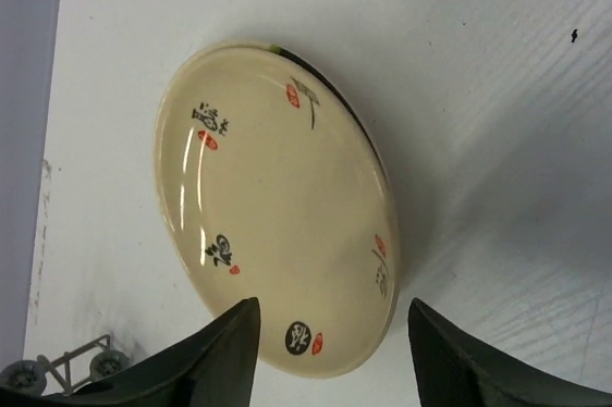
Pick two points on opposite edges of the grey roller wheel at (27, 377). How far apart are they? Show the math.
Real size ≈ 3.2 cm
Opposite edges: (3, 369), (46, 383)
Size in pixels = √((46 - 3)² + (383 - 369)²) = 45 px
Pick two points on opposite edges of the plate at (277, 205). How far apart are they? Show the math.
Real size ≈ 15.5 cm
Opposite edges: (214, 45), (344, 371)
Size in pixels = √((344 - 214)² + (371 - 45)²) = 351 px
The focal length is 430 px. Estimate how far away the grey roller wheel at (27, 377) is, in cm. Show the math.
Distance from the camera = focal length × real size / size in pixels = 430 × 3.2 / 45 = 30.6 cm
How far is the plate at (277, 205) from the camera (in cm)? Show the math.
Distance from the camera = focal length × real size / size in pixels = 430 × 15.5 / 351 = 19.0 cm
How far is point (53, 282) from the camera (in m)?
0.442
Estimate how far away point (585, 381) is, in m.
0.152
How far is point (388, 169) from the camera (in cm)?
16.9
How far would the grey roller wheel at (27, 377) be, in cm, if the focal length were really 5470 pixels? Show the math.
Distance from the camera = focal length × real size / size in pixels = 5470 × 3.2 / 45 = 389.0 cm
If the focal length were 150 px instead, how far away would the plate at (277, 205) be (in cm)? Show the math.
Distance from the camera = focal length × real size / size in pixels = 150 × 15.5 / 351 = 6.6 cm
